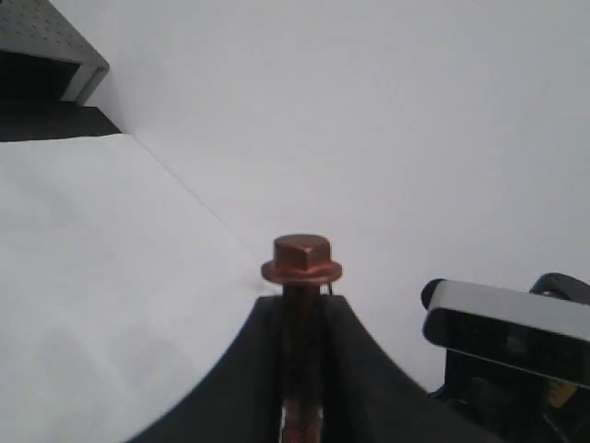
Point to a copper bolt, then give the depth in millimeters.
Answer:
(300, 260), 105 millimeters

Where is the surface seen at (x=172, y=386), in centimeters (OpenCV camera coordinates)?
(-11.6, 17.4, 43.3)

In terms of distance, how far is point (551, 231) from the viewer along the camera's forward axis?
0.52 m

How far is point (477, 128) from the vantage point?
0.52 metres

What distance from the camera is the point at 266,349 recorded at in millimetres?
88

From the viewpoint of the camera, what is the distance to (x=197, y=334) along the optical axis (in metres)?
0.50

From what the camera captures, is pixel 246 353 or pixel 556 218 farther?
pixel 556 218

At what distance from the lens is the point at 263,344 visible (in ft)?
0.29

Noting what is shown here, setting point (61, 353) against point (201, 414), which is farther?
point (61, 353)

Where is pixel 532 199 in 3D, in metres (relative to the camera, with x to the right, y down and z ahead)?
(0.268, -0.002, 0.520)

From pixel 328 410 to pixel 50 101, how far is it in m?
0.61

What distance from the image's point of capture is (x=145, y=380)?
1.369ft

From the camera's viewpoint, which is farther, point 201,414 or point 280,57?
point 280,57

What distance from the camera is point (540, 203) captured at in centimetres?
51.8

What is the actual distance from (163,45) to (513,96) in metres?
0.43

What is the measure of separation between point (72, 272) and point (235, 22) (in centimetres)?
34.2

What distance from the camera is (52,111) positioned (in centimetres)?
57.6

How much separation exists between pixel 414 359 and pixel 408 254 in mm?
151
